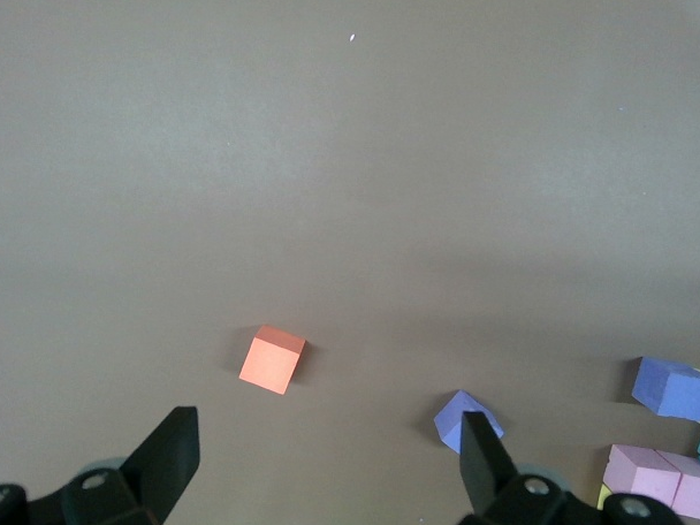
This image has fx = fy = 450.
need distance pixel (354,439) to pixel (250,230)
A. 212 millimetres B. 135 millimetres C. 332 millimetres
C
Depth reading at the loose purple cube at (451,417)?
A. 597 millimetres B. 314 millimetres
A
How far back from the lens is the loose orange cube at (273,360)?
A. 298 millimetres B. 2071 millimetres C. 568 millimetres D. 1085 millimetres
C
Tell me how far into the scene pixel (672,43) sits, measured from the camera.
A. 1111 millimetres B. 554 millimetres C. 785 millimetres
B
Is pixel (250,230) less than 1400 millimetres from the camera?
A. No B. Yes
B
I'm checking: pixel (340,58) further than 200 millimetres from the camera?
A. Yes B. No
A
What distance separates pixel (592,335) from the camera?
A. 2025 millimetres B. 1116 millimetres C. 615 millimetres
C
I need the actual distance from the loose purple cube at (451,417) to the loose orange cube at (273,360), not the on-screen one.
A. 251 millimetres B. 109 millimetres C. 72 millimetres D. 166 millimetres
A
